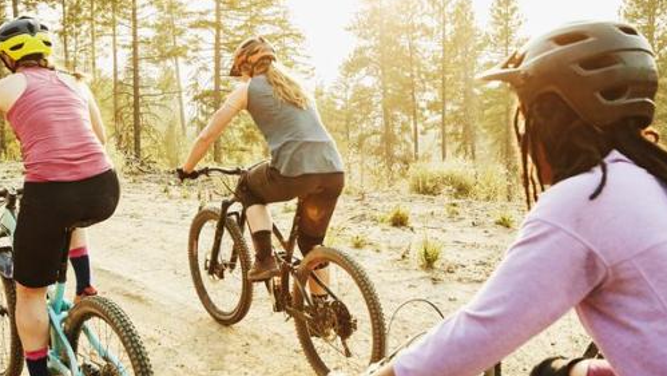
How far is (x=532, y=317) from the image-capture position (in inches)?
59.3

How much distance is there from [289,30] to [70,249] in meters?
26.8

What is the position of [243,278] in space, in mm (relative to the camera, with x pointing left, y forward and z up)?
(827, 5739, -837)

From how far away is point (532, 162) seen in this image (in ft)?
6.05

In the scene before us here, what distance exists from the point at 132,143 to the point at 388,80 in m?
18.2

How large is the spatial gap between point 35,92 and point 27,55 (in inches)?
11.8

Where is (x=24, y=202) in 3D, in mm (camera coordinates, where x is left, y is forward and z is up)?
(1900, 3821, -89)

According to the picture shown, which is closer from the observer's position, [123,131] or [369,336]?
[369,336]

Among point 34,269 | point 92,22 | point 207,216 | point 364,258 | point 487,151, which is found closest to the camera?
point 34,269

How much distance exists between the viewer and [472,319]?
1.55 meters

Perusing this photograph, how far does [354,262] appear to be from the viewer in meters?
4.71

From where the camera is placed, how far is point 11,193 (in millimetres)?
4412

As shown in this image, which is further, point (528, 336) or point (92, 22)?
point (92, 22)

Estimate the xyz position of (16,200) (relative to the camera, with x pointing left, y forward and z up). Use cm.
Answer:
(236, 462, -9)

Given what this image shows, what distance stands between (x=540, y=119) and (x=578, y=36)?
0.88 ft

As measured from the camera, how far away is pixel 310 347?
17.0 ft

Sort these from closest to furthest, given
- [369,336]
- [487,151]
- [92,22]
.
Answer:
[369,336], [92,22], [487,151]

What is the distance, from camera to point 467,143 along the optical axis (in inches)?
1878

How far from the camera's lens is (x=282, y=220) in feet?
36.6

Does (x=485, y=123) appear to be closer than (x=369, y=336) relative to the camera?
No

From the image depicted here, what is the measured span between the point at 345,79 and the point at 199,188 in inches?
1424

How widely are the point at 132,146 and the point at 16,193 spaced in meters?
28.6

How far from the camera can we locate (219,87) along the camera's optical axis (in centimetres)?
2810
